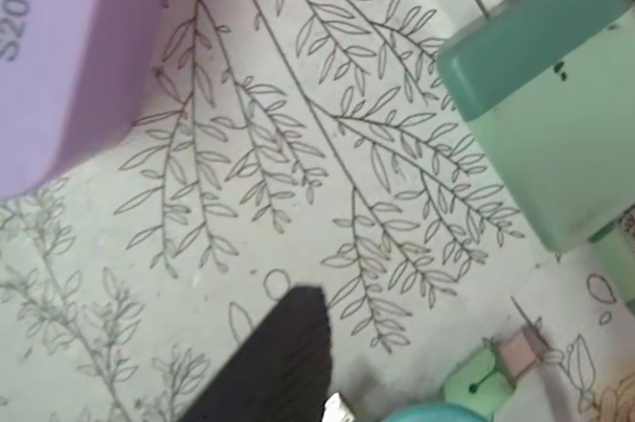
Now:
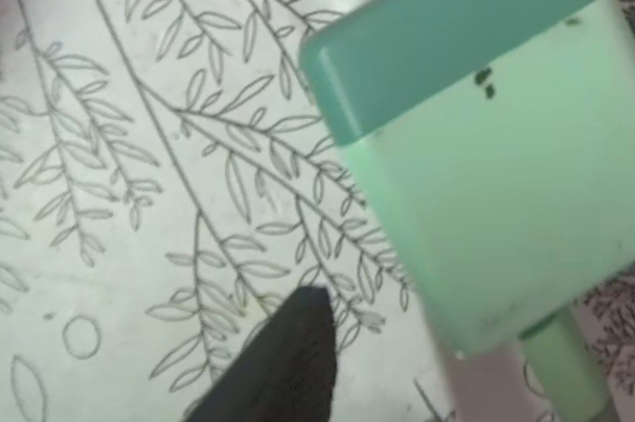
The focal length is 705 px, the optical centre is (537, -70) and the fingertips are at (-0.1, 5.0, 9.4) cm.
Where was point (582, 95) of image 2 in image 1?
[622, 74]
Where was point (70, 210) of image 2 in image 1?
[265, 194]
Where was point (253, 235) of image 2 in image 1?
[392, 201]
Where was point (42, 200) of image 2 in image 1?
[245, 188]
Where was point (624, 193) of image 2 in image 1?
out of view
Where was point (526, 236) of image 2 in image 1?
[593, 169]
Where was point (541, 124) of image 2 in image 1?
[597, 95]
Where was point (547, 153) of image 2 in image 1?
[603, 114]
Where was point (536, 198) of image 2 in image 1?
[598, 144]
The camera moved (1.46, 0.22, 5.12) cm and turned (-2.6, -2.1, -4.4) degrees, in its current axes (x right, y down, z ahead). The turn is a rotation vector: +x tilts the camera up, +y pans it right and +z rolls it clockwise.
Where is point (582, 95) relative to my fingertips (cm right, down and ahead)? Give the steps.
Match in image 1: (622, 74)
Lens distortion: small
Corrected for the turn = (622, 74) rotated by (2.6, 2.1, 4.4) degrees = (637, 49)
Parallax in x = 637 − 582 = 55 px
Pixels from centre = 637 − 537 = 100 px
Depth = (focal length × move right − pixels from centre × move ahead) ÷ parallax = (705 × 1.46 − 100 × 5.12) ÷ 55 = (1029.3 − 512) ÷ 55 = 517.3 ÷ 55 = 9.4 cm
Right of the camera = (x − centre x) × depth ÷ focal length = (582 − 537) × 9.4 ÷ 705 = 0.6 cm
Down from the camera = (y − centre y) × depth ÷ focal length = (95 − (-70)) × 9.4 ÷ 705 = 2.2 cm
From the fingertips = (right, down, depth) − fingertips = (0.6, 2.2, 9.4) − (-0.1, 5.0, 9.4) = (0.7, -2.8, 0.0) cm
Is that point where the fingertips would close? no
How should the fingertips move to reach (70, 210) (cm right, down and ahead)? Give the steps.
Match in image 1: (265, 194)
Lens distortion: small
Corrected for the turn = (265, 194) rotated by (2.6, 2.1, 4.4) degrees = (280, 135)
Parallax in x = 280 − 70 = 210 px
Pixels from centre = 280 − 537 = -257 px
Depth = (focal length × move right − pixels from centre × move ahead) ÷ parallax = (705 × 1.46 − (-257) × 5.12) ÷ 210 = (1029.3 − (-1315.84)) ÷ 210 = 2345.14 ÷ 210 = 11.2 cm
Right of the camera ≈ -7.4 cm
Down from the camera ≈ 4.2 cm
From the fingertips = (right, down, depth) − fingertips = (-7.4, 4.2, 11.2) − (-0.1, 5.0, 9.4) = (-7.3, -0.8, 1.8) cm
Is that point where the fingertips would close? no
